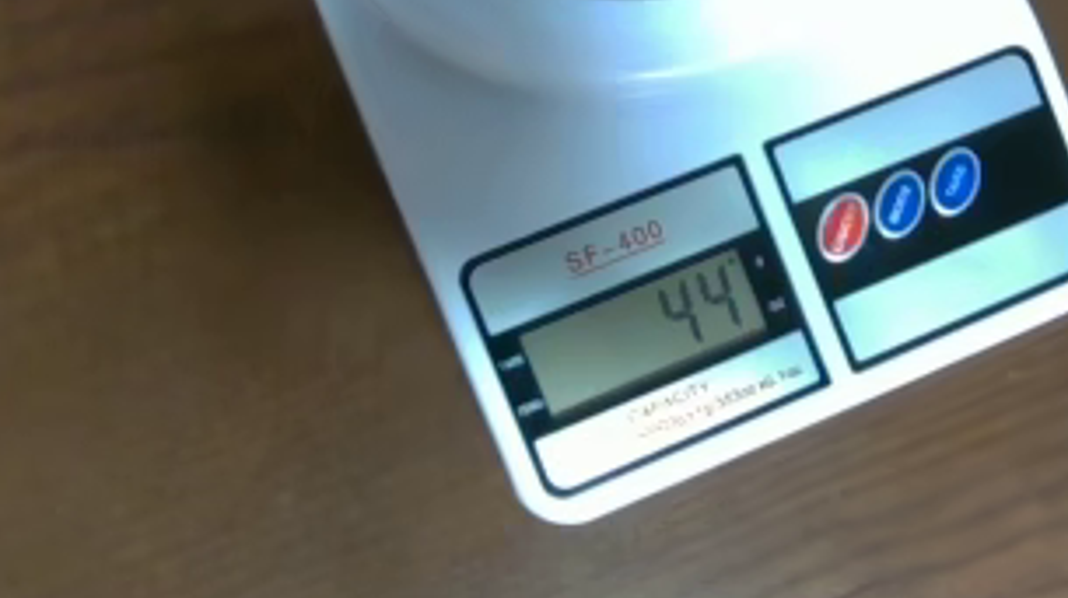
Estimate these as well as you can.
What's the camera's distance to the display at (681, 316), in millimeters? 251 millimeters
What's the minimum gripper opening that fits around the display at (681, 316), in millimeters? 19 millimeters
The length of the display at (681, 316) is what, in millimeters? 51 millimeters
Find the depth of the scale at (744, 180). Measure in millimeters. 254 millimeters
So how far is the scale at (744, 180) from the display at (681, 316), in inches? 1.3 inches
